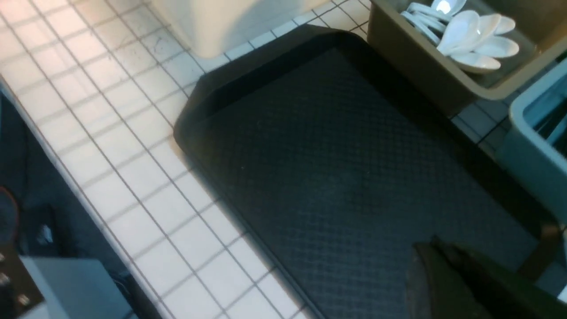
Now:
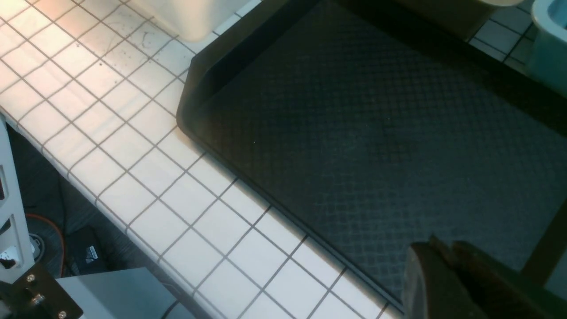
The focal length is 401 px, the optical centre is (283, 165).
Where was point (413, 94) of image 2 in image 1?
[395, 154]
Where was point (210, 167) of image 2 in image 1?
[196, 182]
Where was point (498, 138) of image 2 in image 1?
[460, 211]
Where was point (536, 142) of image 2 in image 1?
[491, 222]
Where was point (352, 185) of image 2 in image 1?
[325, 228]
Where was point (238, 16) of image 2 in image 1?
[251, 46]
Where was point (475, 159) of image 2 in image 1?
[437, 226]
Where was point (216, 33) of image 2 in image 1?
[227, 57]
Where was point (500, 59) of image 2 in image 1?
[475, 140]
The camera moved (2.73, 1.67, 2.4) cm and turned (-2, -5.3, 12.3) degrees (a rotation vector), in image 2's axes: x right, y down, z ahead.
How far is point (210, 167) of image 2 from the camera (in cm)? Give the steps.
Same point in image 1: (196, 182)
Lens distortion: small
Without the rotation = (196, 182) rotated by (2, 5.3, -12.3) degrees = (238, 182)
Shift in x = 238 - 210 = 28 px
Pixels from centre = 238 - 283 = -45 px
Depth = (focal length · move right - pixels from centre · move ahead) / shift = (401 · 2.73 - (-45) · 2.4) / 28 = (1094.73 - (-108)) / 28 = 1202.73 / 28 = 43.0 cm
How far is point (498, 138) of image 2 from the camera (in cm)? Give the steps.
Same point in image 1: (460, 211)
Lens distortion: small
Without the rotation = (460, 211) rotated by (2, 5.3, -12.3) degrees = (510, 154)
Shift in y = 154 - 138 = 16 px
Pixels from centre = 154 - 165 = -11 px
Depth = (focal length · move down - pixels from centre · move ahead) / shift = (401 · 1.67 - (-11) · 2.4) / 16 = (669.67 - (-26.4)) / 16 = 696.07 / 16 = 43.5 cm
